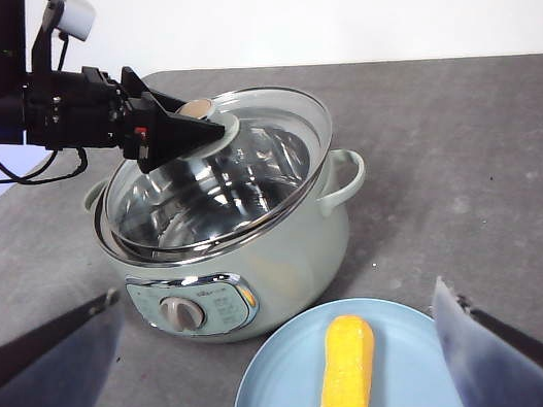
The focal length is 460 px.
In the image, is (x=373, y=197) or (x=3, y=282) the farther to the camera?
(x=3, y=282)

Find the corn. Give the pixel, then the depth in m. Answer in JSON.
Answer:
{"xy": [347, 384], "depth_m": 0.358}

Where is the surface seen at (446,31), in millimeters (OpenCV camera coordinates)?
(273, -268, 728)

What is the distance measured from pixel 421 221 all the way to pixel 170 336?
301 mm

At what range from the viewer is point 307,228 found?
15.89 inches

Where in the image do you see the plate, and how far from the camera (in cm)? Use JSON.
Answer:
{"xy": [273, 389], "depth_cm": 40.6}

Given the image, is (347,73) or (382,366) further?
(347,73)

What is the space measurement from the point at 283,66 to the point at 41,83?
619mm

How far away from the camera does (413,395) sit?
1.216 feet

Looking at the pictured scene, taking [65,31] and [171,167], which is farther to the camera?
[171,167]

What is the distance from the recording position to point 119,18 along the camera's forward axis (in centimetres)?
100.2

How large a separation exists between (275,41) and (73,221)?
18.98 inches

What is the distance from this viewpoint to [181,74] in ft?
3.361

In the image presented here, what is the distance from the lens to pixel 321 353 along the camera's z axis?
1.376 ft

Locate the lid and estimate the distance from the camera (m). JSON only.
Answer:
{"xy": [253, 164], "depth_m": 0.558}

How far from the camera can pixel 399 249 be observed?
0.492 metres

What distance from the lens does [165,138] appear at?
405 mm

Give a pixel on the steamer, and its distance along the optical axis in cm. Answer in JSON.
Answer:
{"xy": [283, 257], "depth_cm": 39.7}

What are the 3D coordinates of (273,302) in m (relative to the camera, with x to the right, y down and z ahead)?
(0.002, 0.089, 0.413)

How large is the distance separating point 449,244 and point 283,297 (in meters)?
0.188

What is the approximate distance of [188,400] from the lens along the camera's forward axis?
433mm
